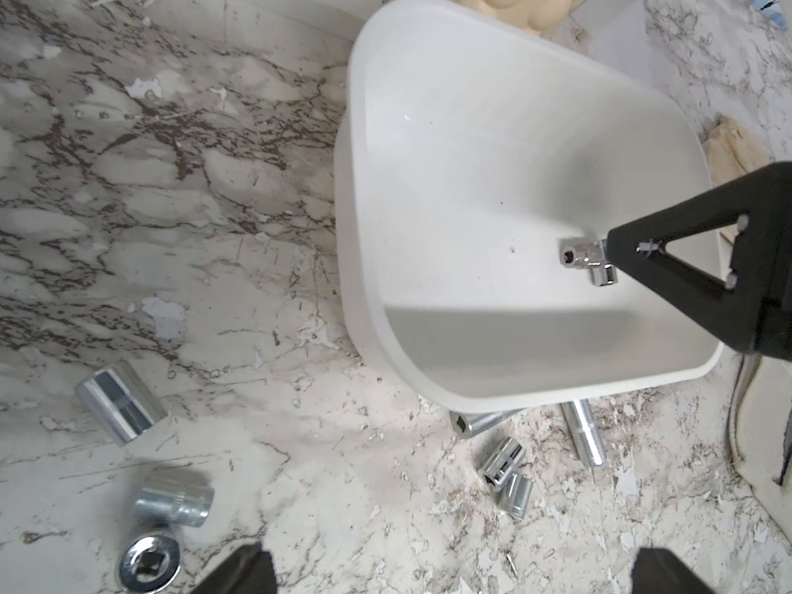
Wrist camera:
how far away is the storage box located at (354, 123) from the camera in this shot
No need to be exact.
about 6 inches
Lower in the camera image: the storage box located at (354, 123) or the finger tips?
the finger tips
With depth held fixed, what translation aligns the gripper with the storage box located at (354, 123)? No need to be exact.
left: 1 inch, up: 3 inches
